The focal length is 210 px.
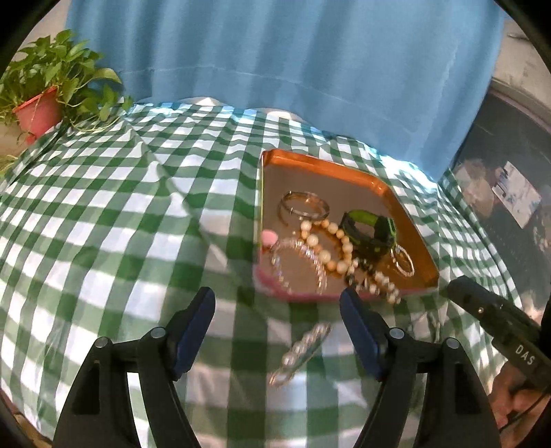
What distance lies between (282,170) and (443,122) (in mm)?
500

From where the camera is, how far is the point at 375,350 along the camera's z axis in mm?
64

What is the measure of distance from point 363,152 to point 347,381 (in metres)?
0.47

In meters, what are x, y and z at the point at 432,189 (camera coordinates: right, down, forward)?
(0.453, -0.126, 0.484)

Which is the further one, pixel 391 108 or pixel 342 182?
pixel 391 108

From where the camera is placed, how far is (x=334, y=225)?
0.25 metres

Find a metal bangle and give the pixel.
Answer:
[303, 207]

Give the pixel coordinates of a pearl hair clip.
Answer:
(301,352)

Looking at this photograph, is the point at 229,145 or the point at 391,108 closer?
the point at 229,145

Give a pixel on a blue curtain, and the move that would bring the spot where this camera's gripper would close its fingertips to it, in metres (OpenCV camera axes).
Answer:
[276, 62], offset (0.000, -0.428, 0.242)

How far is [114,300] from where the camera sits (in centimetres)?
13.1

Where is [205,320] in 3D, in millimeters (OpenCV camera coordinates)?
(-34, 42, 91)

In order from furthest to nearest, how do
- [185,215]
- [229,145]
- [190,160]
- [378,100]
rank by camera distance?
1. [378,100]
2. [229,145]
3. [190,160]
4. [185,215]

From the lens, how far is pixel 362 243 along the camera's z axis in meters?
0.23

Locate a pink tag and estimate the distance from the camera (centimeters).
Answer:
[269, 238], 21.3 centimeters

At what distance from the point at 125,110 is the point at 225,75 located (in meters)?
0.26

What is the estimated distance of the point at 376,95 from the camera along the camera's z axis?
373mm

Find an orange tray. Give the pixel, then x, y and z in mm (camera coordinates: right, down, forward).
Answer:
(331, 169), at (97, -113, 357)

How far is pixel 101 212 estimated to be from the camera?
0.18 meters

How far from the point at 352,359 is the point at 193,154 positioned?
0.33 m

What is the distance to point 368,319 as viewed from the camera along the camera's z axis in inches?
3.11

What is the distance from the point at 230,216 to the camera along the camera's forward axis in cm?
21.8

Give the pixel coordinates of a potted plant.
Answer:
(41, 103)
